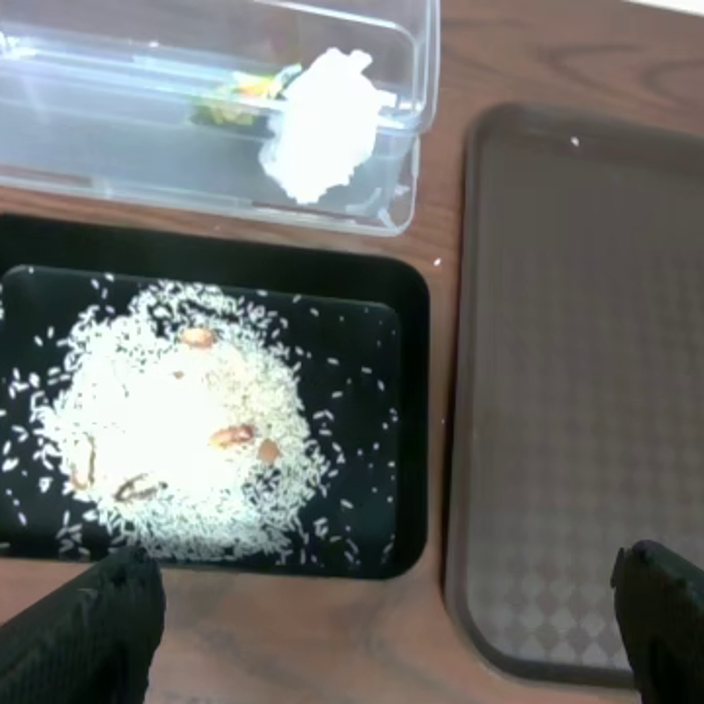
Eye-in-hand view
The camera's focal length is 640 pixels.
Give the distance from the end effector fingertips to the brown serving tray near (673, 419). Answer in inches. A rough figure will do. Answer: Around 15 inches to the brown serving tray near (673, 419).
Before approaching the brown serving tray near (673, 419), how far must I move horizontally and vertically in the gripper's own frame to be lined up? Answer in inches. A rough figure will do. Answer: The alignment correction needed for the brown serving tray near (673, 419) in the tool frame is 7 inches right and 6 inches down.
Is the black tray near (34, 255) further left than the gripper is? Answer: Yes.
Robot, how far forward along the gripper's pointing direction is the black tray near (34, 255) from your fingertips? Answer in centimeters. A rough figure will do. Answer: 30 centimeters forward.
